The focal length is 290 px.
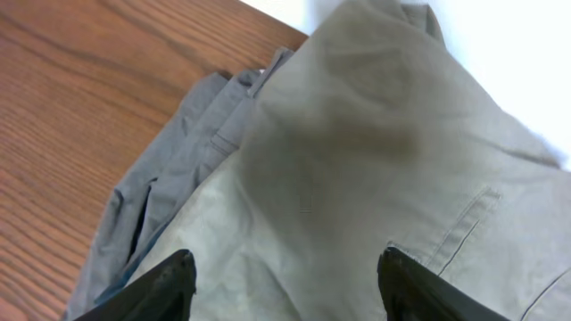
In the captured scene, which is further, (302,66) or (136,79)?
(136,79)

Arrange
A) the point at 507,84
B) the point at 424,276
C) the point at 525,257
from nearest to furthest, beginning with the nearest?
1. the point at 424,276
2. the point at 525,257
3. the point at 507,84

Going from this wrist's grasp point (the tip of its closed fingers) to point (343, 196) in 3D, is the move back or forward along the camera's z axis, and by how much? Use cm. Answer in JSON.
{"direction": "forward", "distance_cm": 12.0}

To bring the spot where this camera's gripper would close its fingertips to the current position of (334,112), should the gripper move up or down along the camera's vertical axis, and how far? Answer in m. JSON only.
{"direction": "up", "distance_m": 0.070}

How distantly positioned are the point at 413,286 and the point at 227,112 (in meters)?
0.210

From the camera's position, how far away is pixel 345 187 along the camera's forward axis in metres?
0.216

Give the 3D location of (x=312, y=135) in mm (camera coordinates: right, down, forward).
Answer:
(19, -20, 219)

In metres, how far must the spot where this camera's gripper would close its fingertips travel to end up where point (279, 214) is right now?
0.124

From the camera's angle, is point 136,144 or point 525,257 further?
point 136,144

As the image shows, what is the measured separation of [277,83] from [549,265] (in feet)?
0.756

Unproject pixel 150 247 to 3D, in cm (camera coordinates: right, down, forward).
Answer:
(-10.4, 6.5, 21.8)

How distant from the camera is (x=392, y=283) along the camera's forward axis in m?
0.082

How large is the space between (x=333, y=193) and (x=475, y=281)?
0.112 m

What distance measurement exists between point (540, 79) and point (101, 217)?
0.370 metres

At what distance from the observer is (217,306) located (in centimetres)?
20.8

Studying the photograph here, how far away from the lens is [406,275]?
0.243 feet

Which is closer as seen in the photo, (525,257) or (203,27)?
(525,257)

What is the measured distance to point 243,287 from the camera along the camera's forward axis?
0.213 m

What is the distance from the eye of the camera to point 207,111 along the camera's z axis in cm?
25.8

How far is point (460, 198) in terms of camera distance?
0.651 ft

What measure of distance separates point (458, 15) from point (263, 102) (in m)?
0.151

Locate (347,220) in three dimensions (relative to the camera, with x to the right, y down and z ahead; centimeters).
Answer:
(4.4, 4.4, 21.3)

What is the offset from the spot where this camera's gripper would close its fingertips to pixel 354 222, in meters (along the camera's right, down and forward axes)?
(0.050, 0.011, 0.117)

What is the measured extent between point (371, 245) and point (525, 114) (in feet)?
0.563

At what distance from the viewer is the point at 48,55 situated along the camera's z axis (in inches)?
11.30

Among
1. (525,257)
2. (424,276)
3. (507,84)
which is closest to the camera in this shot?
(424,276)

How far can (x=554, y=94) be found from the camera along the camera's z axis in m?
0.212
